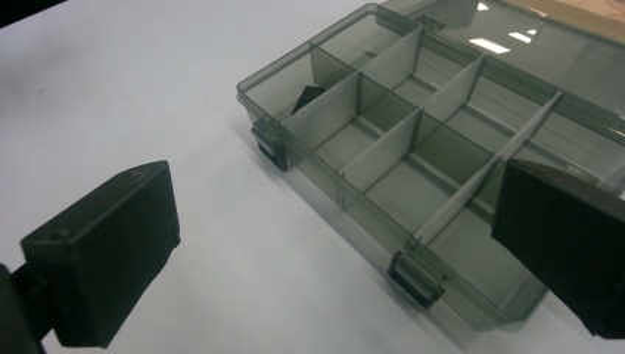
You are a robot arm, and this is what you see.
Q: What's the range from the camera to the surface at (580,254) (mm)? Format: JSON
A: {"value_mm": 67}
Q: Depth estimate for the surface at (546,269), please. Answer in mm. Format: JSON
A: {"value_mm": 76}
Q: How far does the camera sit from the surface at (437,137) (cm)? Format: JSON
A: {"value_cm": 18.5}
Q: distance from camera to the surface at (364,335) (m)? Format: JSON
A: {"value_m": 0.159}
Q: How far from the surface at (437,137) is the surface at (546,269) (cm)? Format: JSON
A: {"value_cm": 11.9}
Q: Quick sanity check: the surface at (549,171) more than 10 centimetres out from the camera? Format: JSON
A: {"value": false}
